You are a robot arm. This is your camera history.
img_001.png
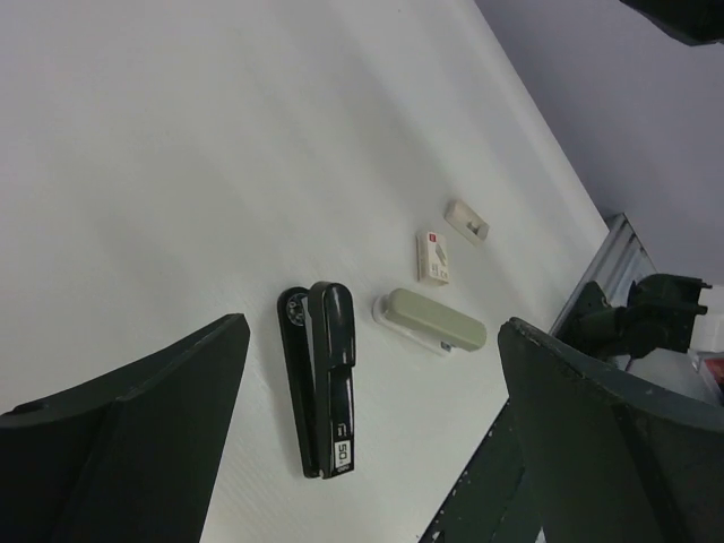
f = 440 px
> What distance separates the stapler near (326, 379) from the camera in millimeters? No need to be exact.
321 millimetres.
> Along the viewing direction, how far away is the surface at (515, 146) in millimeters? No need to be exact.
648 millimetres.
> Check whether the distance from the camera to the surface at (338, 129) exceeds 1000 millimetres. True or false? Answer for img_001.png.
False.
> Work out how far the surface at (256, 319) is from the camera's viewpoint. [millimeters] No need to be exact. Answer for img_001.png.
355 millimetres.
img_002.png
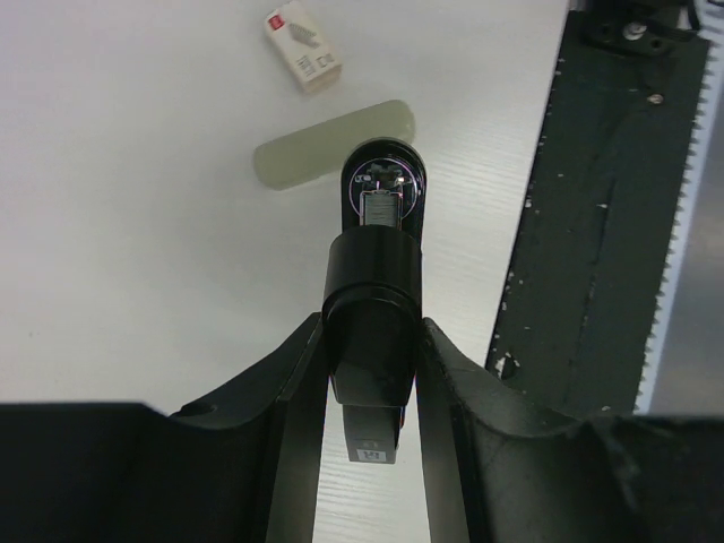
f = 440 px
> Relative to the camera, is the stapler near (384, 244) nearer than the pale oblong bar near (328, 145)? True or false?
True.
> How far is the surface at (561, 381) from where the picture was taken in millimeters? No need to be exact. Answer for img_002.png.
324 millimetres.
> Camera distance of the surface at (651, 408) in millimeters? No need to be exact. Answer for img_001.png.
74 millimetres.
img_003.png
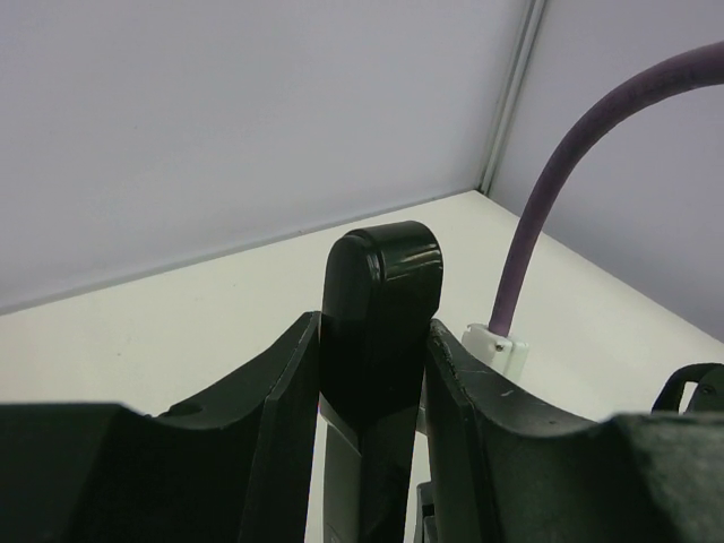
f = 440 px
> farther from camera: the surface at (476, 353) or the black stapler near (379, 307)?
The surface at (476, 353).
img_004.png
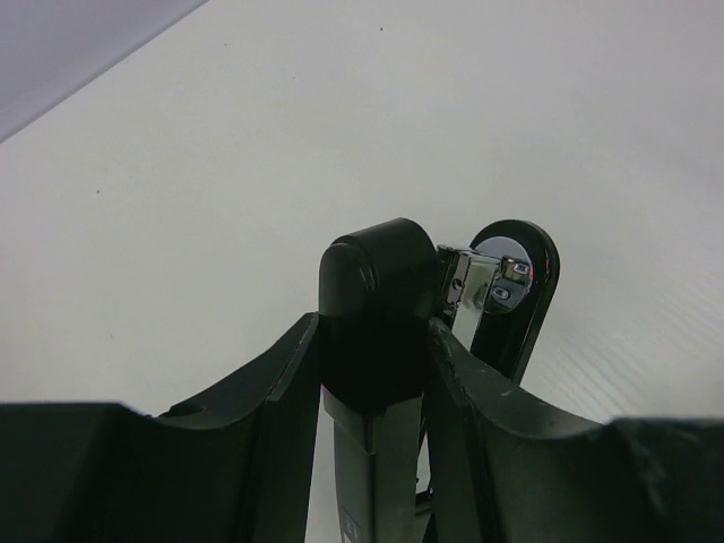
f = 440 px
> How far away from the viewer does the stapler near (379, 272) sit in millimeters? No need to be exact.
111 millimetres.
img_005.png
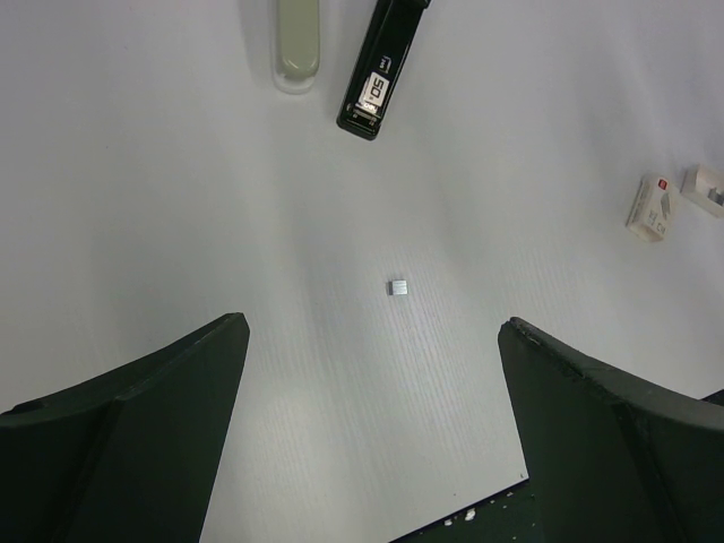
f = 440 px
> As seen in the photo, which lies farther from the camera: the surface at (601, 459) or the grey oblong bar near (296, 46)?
The grey oblong bar near (296, 46).
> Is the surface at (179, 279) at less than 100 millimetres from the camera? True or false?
False.
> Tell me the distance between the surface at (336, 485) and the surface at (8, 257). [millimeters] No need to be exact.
253 millimetres.
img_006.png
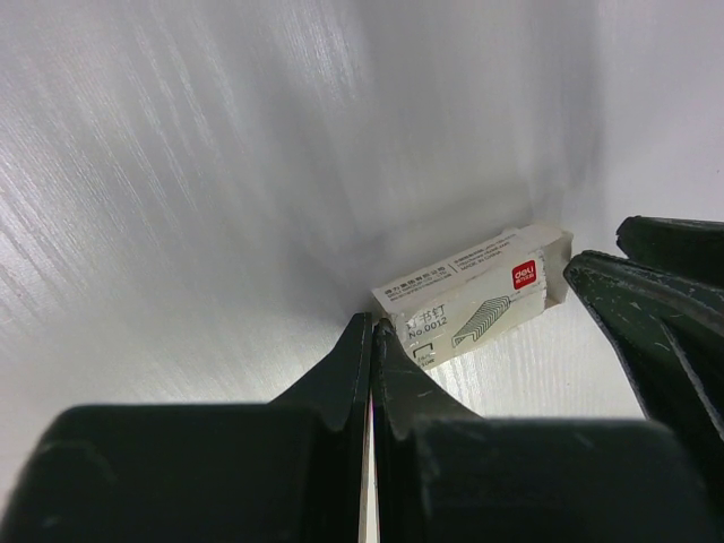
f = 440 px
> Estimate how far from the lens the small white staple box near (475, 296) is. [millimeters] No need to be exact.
136 millimetres.
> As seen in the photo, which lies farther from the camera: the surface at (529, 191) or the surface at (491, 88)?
The surface at (529, 191).
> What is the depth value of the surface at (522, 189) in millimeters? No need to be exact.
144 millimetres.
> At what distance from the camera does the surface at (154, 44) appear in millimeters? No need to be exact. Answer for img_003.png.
478 millimetres.
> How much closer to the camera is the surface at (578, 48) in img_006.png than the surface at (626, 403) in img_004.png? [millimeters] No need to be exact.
80 millimetres.
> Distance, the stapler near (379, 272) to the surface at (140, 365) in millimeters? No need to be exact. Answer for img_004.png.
215 millimetres.
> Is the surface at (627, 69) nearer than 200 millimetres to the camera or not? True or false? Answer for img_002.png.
False.
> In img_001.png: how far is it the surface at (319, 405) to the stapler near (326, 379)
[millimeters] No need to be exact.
22 millimetres.
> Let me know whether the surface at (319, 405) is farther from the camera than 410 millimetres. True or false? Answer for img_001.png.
False.
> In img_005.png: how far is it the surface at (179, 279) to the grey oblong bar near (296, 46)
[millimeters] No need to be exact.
169 millimetres.
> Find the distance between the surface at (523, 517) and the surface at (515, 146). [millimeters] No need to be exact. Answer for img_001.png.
484 millimetres.
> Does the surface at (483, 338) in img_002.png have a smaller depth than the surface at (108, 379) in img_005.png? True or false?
False.
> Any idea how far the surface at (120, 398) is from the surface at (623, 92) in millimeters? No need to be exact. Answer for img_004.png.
364 millimetres.
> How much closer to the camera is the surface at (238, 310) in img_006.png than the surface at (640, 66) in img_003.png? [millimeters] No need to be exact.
518 millimetres.
